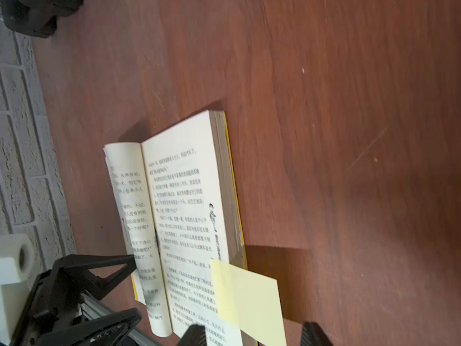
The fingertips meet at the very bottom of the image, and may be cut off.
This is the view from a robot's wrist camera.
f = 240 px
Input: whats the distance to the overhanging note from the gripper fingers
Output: about 0.096m
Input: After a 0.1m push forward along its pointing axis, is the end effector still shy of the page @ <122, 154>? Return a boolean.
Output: true
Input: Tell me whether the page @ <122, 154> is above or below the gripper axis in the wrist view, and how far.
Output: 0.016m up
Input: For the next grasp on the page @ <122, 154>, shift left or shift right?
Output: left
